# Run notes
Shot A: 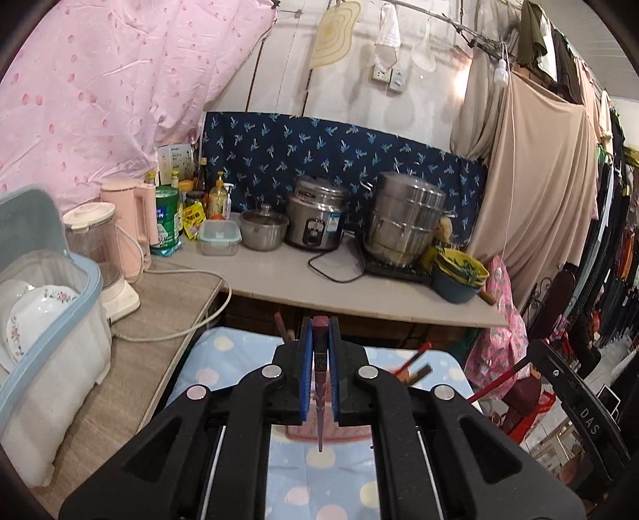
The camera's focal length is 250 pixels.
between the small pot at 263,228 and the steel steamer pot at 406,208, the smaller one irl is the small pot.
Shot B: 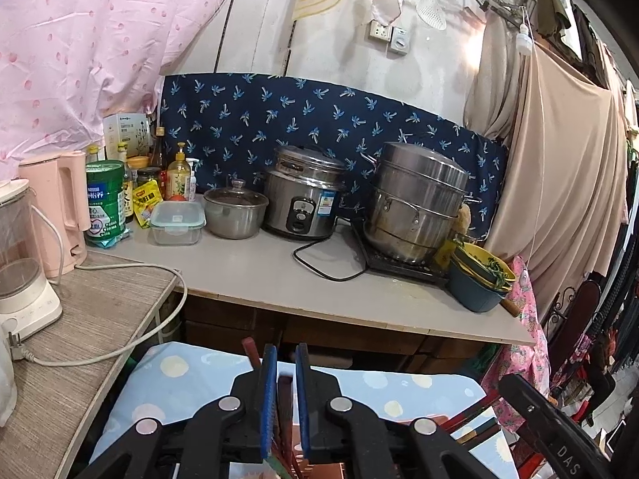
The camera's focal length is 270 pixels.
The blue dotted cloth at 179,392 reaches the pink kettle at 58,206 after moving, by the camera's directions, 263 mm left, 305 mm up and 4 mm back.
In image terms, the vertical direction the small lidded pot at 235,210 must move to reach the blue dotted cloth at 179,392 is down.
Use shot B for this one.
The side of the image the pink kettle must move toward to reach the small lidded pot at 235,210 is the right.
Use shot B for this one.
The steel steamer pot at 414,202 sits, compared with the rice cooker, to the right in the photo.
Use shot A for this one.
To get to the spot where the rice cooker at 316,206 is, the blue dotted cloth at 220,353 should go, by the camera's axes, 204 mm right, 394 mm up and 387 mm forward.
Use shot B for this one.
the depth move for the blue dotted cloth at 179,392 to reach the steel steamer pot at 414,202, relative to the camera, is farther
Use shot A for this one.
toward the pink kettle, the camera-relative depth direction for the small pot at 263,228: closer
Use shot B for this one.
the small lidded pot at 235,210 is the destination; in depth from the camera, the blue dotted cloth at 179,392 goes farther
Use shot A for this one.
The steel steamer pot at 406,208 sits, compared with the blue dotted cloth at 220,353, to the right in the photo.
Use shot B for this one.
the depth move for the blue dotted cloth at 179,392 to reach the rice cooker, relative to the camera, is farther
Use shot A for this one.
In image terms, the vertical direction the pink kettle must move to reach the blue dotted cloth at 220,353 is down.
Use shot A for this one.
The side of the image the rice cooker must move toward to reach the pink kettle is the left.
